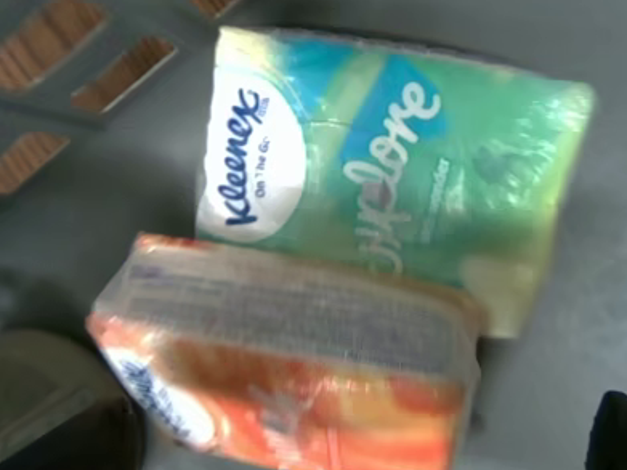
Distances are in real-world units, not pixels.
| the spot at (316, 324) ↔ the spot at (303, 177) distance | 1.2 inches |
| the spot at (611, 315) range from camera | 4.8 inches |
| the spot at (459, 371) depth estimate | 3.6 inches |
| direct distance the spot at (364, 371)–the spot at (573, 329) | 2.4 inches |
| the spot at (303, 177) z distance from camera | 4.3 inches |
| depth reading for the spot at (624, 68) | 4.4 inches |
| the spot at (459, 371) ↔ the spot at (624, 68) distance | 3.0 inches |
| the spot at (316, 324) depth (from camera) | 3.9 inches |
